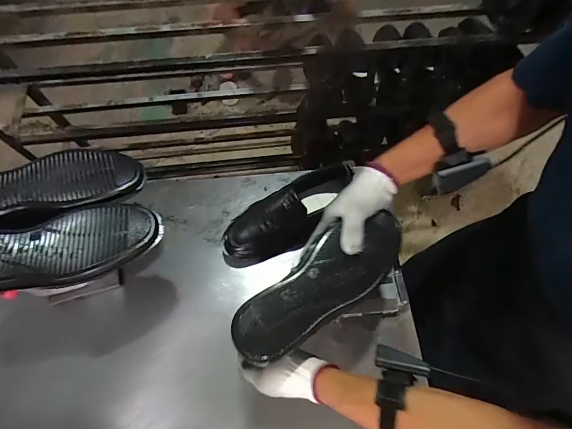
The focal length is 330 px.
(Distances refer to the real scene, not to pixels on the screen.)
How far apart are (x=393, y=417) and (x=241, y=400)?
0.966ft

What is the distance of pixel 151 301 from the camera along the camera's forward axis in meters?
0.618

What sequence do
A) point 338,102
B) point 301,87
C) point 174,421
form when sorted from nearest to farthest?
1. point 174,421
2. point 301,87
3. point 338,102

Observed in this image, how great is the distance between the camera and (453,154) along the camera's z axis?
46.4cm

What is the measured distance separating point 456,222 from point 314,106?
89.3 centimetres

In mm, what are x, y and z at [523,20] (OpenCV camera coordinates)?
(549, -449, 763)

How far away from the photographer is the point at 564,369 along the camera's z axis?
0.441m

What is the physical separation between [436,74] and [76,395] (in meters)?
1.163

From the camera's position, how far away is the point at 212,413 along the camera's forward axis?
56.3cm

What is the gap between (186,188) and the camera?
724mm

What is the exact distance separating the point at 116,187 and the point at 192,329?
0.932 ft

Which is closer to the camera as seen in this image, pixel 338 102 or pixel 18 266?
pixel 18 266

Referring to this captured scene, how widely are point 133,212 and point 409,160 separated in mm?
417

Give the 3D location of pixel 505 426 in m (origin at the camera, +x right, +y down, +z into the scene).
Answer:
(0.223, 0.215, 0.335)

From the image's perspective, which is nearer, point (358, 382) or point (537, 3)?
point (358, 382)

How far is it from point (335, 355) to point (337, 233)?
26.1cm

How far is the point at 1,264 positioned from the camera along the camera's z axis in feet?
1.452

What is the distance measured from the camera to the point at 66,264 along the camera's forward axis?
0.445 m

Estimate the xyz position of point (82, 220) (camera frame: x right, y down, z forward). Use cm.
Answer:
(-29.7, 0.8, 48.1)

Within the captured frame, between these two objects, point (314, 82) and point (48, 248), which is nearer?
point (48, 248)

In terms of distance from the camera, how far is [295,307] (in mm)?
436

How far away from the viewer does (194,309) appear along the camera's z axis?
615mm

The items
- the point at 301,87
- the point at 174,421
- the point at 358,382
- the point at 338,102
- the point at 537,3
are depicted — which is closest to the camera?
the point at 358,382
